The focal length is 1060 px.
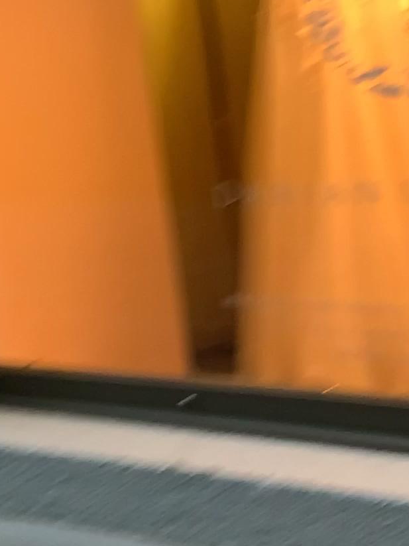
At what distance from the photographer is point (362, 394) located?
196 cm

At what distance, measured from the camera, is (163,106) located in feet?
11.8

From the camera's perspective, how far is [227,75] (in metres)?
3.73

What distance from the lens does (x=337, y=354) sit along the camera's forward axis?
1.98m

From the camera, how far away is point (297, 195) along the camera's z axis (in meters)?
2.69

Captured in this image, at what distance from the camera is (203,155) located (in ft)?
12.1

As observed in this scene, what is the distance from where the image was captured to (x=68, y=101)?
9.00ft

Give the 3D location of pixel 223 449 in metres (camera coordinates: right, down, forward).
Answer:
(0.03, 0.32, 1.99)

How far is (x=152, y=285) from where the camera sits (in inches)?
124

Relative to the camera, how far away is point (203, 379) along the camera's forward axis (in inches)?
88.4
